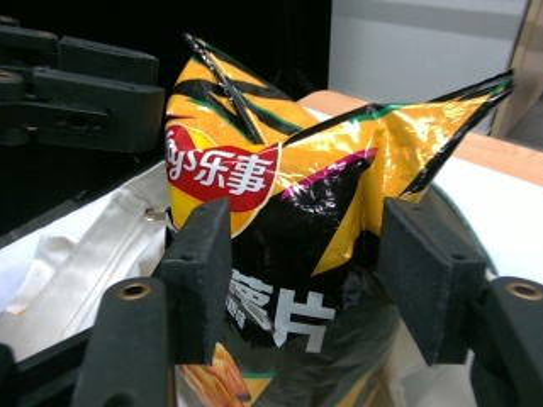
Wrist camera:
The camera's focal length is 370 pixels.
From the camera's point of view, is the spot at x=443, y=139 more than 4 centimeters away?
Yes.

